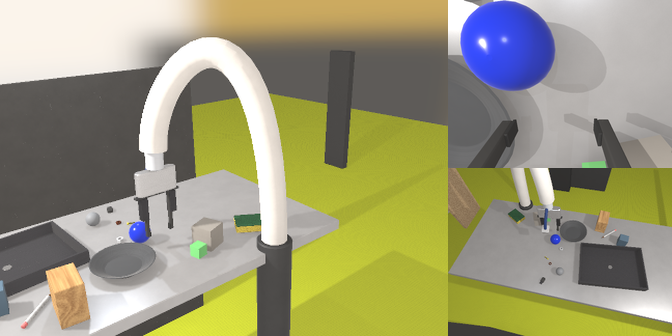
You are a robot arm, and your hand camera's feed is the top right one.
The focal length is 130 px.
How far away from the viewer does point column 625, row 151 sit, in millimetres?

around 139 millimetres

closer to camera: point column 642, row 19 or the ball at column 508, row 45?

the ball at column 508, row 45

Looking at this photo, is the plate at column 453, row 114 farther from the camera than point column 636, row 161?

yes

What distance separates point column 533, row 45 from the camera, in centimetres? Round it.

around 7 centimetres

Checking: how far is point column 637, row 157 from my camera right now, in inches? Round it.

around 5 inches

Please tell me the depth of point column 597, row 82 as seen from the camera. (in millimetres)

around 125 millimetres

